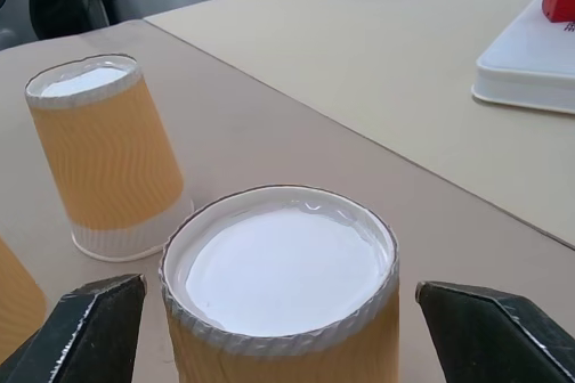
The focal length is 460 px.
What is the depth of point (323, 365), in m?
0.085
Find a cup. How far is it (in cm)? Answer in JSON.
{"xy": [281, 275], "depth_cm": 9.8}
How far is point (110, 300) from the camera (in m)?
0.081
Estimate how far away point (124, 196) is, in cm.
21.8
